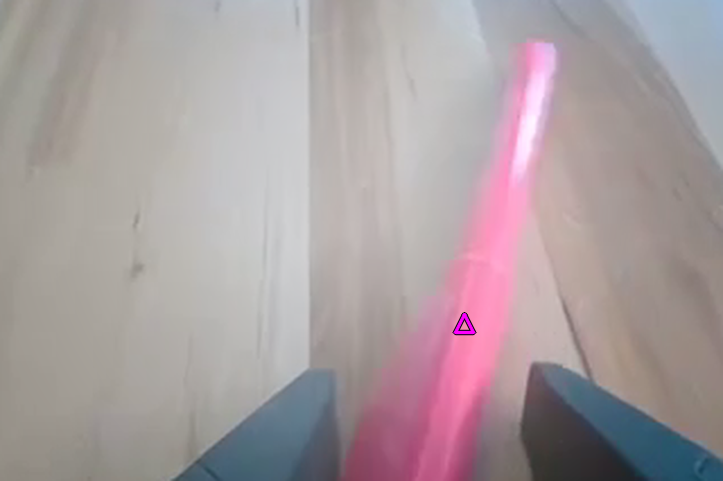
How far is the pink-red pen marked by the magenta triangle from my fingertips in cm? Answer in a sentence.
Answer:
It measures 1.8 centimeters.
